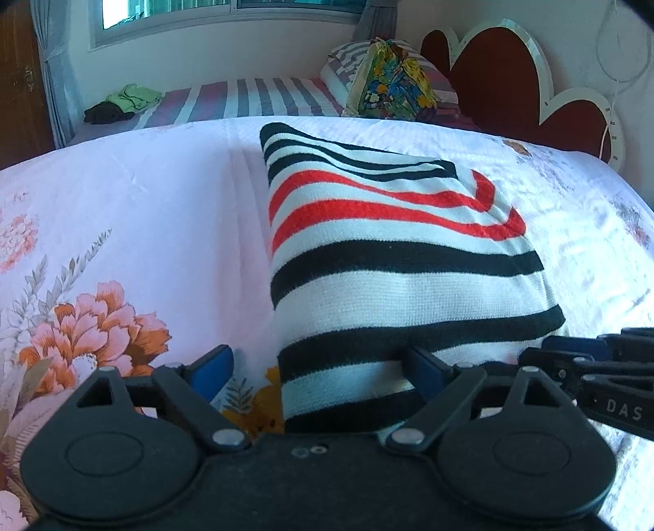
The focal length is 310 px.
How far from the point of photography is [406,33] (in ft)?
4.420

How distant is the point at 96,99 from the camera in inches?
45.71

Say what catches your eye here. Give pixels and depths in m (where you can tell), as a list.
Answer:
- heart-shaped headboard [498,77]: 0.969 m
- striped sweater [384,261]: 0.154 m
- floral bedsheet [122,228]: 0.221 m
- window [229,12]
- striped mattress [245,102]: 1.153 m
- colourful bag [392,85]: 1.025 m

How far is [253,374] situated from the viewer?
0.159m

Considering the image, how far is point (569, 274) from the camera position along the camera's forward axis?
0.254 meters

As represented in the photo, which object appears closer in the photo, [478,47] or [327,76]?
[478,47]

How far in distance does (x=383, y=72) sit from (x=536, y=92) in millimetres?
651

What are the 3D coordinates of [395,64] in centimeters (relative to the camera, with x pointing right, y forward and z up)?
(30.6, 100.7, 88.4)

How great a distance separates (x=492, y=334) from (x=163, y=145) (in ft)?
1.329

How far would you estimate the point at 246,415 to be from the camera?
0.144m

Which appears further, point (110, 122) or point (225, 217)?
point (110, 122)

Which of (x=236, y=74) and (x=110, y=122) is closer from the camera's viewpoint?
(x=110, y=122)

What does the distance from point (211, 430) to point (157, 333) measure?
0.430 ft

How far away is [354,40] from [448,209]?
1.752 meters

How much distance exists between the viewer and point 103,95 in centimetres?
116.4

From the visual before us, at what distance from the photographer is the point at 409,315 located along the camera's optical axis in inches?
5.61

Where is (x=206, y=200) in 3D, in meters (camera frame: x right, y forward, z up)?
(-0.103, 0.253, 0.069)

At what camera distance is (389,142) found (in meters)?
0.382
